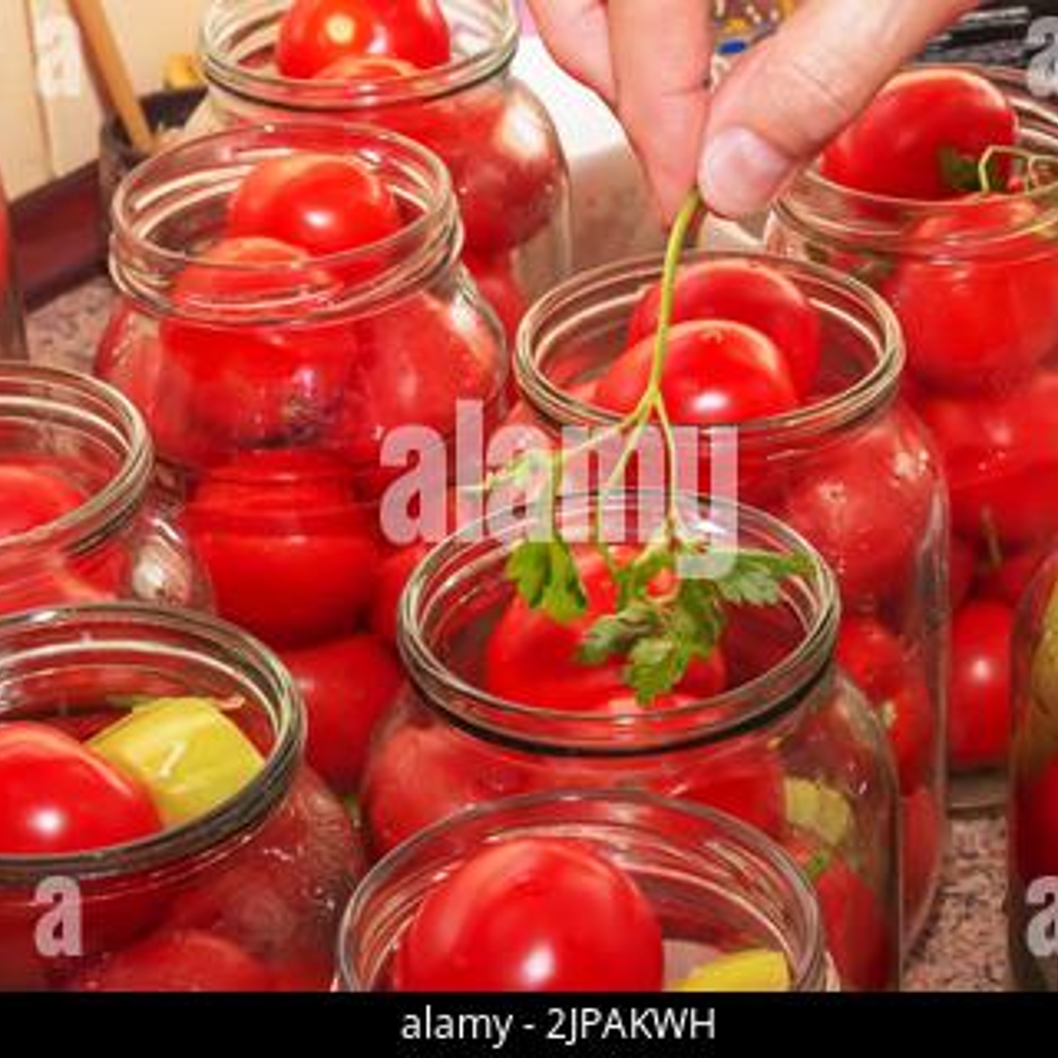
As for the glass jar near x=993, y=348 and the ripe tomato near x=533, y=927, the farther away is the glass jar.
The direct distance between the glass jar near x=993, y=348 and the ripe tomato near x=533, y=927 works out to 33.0 centimeters.
